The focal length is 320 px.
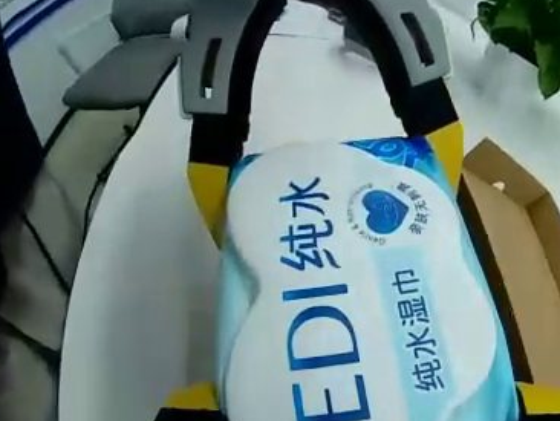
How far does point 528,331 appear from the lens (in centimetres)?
18.0

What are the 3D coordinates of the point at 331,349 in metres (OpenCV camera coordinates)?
(0.011, 0.033, 0.072)

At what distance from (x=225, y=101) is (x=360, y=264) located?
0.089 m

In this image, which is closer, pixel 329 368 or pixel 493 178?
pixel 329 368

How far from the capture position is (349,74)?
52.8 centimetres

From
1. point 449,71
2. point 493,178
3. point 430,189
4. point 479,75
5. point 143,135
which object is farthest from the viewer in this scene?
point 479,75

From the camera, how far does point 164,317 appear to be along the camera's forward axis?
0.878 feet

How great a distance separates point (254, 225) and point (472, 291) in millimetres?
66

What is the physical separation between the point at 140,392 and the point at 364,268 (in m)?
0.246

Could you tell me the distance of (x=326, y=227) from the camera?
0.093 m

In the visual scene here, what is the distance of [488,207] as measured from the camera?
0.813 feet

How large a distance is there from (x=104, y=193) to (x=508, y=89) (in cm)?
69.2

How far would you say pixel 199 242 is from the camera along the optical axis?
31.4cm

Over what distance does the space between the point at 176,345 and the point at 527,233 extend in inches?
14.57

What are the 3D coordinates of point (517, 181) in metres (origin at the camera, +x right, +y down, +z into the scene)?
(0.253, -0.038, 0.279)

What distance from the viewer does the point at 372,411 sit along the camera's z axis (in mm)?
60

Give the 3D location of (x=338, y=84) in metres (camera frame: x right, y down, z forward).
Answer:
(0.088, -0.209, 0.501)

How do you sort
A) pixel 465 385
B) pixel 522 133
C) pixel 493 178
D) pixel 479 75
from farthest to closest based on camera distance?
pixel 479 75
pixel 522 133
pixel 493 178
pixel 465 385

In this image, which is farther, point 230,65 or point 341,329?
point 230,65

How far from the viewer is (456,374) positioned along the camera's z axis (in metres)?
0.061

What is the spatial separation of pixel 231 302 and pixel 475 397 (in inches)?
2.79

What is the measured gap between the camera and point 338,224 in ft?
0.305

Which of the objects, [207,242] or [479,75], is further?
[479,75]
